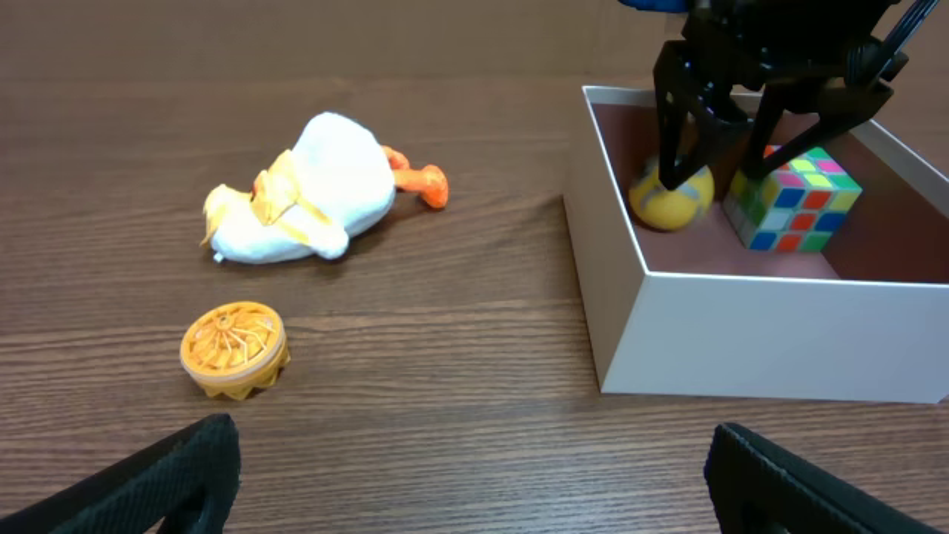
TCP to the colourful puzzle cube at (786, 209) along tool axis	24.4 centimeters
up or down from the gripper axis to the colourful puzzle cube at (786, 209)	down
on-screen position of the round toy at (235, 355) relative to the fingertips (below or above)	above
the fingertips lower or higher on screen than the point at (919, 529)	higher
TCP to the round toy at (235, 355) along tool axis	12.9 centimeters
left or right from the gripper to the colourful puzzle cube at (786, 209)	right
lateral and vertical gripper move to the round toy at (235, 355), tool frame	left: 12.3 centimeters, then down: 7.5 centimeters
